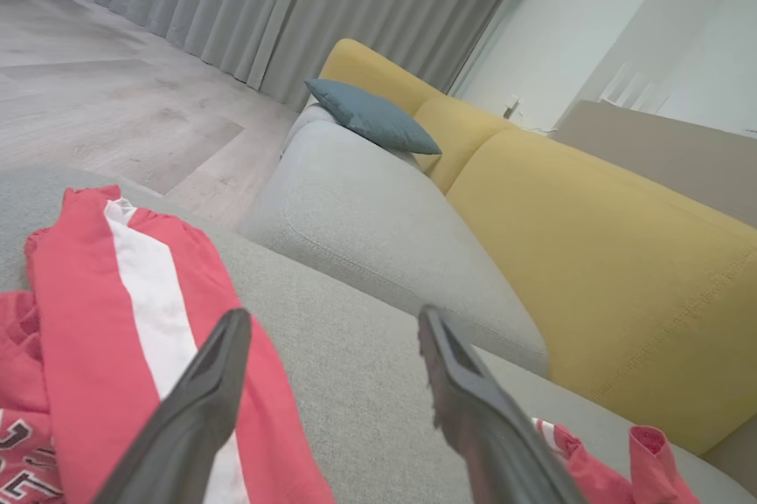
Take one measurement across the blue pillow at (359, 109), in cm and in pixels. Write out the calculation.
Actual span ≈ 65.1 cm
Edge pixels: (306, 81), (440, 153)
Span in pixels = sqrt((440 - 306)^2 + (153 - 81)^2) = 152 px
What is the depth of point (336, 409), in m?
0.286
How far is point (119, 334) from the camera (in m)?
0.213
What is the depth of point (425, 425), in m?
0.314
